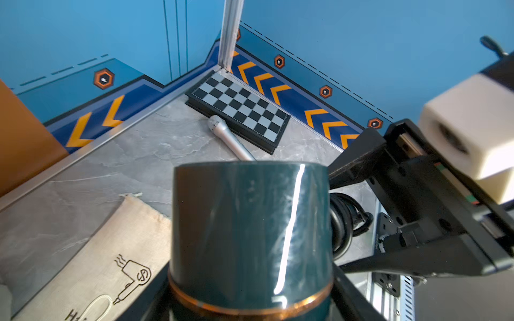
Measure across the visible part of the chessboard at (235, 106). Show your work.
True size ≈ 31.2 cm
Edges: (196, 83), (282, 134)
Apparent size = √((282 − 196)² + (134 − 83)²) = 100 px
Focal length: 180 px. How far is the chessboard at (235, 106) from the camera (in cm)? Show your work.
Depth = focal length × true size / apparent size = 180 × 31.2 / 100 = 56.2 cm
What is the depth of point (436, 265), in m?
0.110
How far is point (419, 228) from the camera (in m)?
0.141
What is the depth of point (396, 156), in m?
0.158
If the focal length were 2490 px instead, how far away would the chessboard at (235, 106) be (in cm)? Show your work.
Depth = focal length × true size / apparent size = 2490 × 31.2 / 100 = 776.9 cm
